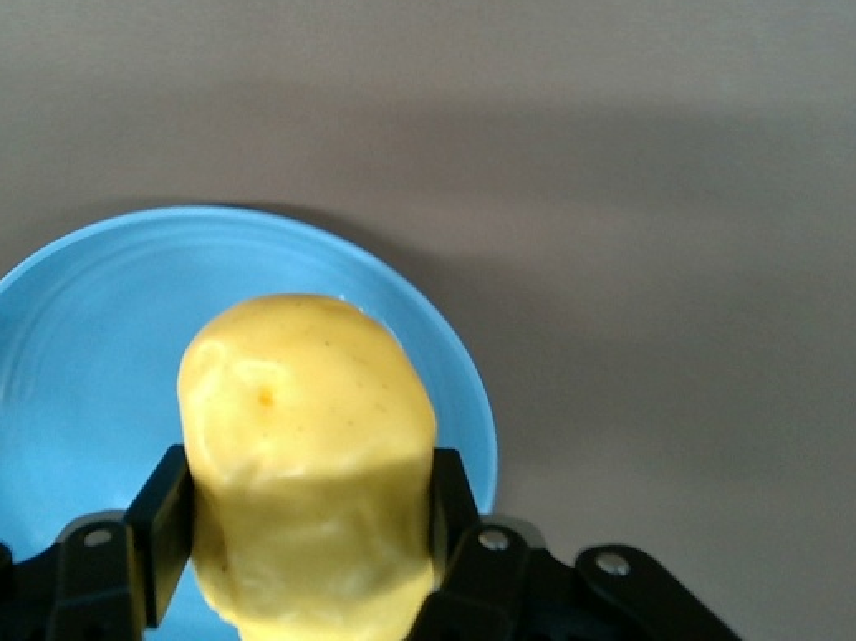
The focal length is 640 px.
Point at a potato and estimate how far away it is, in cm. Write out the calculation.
Location: (310, 424)
Edges: (191, 467), (431, 467)
Apparent span = 431 - 191 = 240 px
True span ~ 5.2 cm
Distance from the camera = focal length * true span / apparent span = 640 * 5.2 / 240 = 13.9 cm
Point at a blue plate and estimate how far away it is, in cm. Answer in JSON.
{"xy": [55, 401], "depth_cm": 24.1}
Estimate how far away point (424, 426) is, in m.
0.14
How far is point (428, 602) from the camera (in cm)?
9.2
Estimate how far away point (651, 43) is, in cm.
20.6
